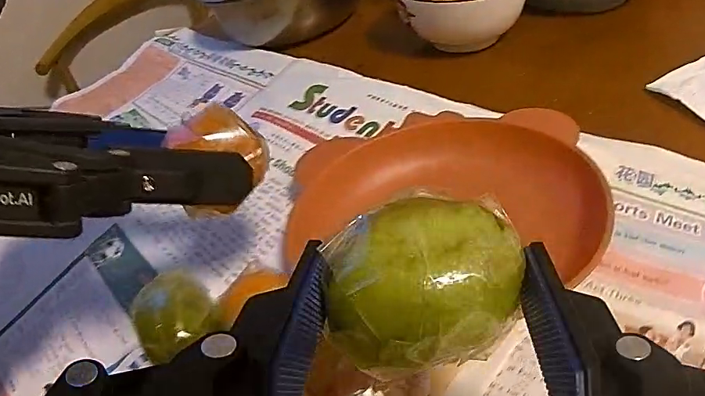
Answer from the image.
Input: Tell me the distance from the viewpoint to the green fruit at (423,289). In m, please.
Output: 0.096 metres
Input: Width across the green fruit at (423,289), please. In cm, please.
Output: 4.3 centimetres
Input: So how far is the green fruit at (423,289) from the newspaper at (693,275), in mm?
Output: 173 millimetres
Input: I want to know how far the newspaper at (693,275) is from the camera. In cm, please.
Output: 20.2 centimetres
